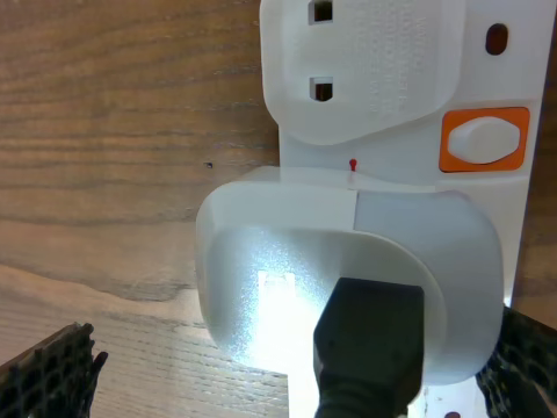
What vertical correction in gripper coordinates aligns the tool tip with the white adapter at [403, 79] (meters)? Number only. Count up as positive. 0.062
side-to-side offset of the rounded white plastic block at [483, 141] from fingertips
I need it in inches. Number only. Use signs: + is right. 2.1
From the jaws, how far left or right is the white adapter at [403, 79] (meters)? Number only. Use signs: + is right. 0.033
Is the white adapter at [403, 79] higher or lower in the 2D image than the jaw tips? higher
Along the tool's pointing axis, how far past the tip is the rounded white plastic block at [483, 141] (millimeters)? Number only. 20
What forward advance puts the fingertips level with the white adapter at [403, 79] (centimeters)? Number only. 2.3
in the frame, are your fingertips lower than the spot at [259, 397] no
